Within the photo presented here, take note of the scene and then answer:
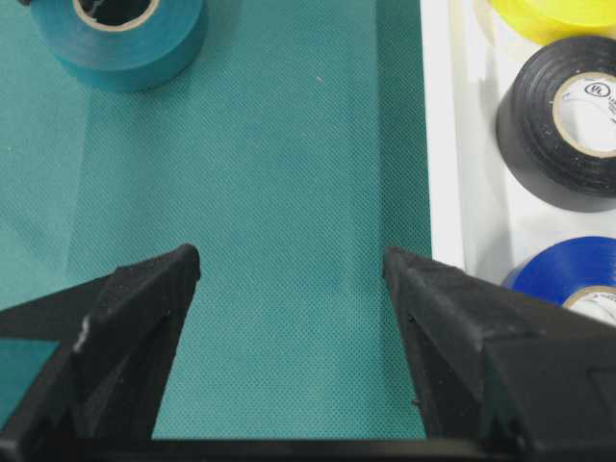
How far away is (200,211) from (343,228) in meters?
0.06

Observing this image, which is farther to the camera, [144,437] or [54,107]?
[54,107]

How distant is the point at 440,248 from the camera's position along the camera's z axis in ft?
0.68

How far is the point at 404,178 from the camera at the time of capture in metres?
0.26

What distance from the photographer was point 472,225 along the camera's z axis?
0.25m

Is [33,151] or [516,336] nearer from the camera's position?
[516,336]

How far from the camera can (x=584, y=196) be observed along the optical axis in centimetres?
23.9

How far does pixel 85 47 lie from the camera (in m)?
0.25

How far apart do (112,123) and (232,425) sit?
5.27 inches

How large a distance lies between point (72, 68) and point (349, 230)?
0.13 m

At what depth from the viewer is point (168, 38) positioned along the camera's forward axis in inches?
10.01

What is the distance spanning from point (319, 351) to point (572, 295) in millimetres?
96

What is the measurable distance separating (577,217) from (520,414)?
7.70 inches

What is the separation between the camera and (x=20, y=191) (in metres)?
0.26

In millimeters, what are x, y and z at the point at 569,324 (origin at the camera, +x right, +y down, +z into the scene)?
(40, 13, 95)

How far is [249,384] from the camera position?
238 mm

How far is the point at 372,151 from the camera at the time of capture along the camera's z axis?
0.862ft

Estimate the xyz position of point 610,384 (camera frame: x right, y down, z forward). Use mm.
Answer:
(39, 18, 79)

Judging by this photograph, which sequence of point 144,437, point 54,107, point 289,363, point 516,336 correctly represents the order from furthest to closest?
point 54,107
point 289,363
point 144,437
point 516,336

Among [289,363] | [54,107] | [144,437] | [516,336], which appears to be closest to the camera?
[516,336]

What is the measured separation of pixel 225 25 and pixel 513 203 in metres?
0.15

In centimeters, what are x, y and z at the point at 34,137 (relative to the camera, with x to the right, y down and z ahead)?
(-11.3, -4.3, 26.2)
